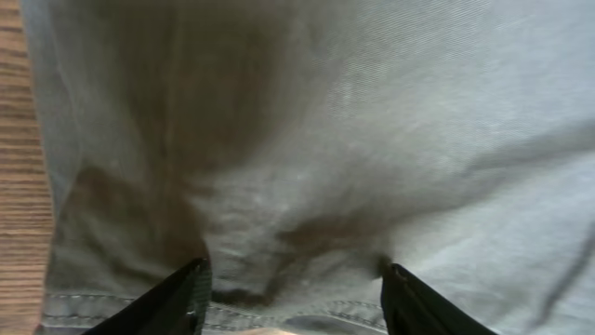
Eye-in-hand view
[request] sideways move needed to align with the cloth at <298, 140>?
[reply] The left/right displacement of the cloth at <298, 140> relative to the tool tip is 0.1cm to the right.
[request] In the tool frame, where vertically is the cloth at <298, 140> compared with the gripper's line of pointing?
[reply] Aligning the fingers with the cloth at <298, 140>, as seen in the wrist camera, takes a vertical move of 3.9cm up.
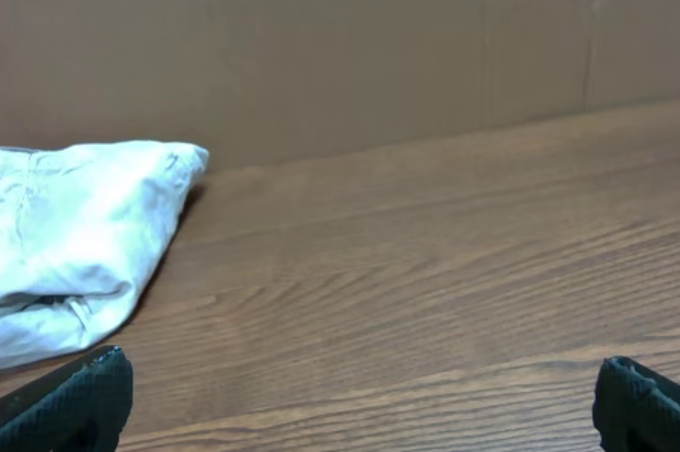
[request] sideways move needed to align with the cloth at <18, 282>?
[reply] The left/right displacement of the cloth at <18, 282> relative to the tool tip is 25.3cm to the left.
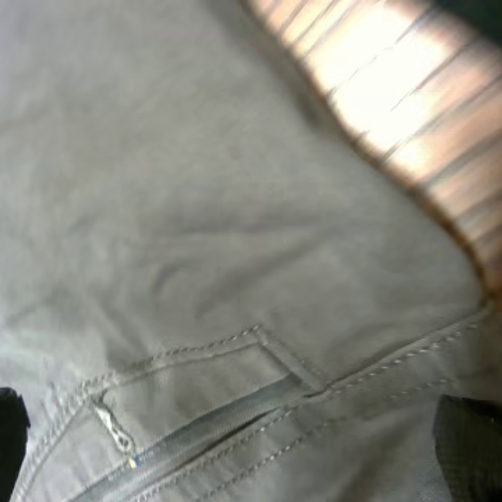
[request] sideways move needed to align with the cloth at <102, 232>?
[reply] The left/right displacement of the cloth at <102, 232> relative to the tool tip is 3.6cm to the left.
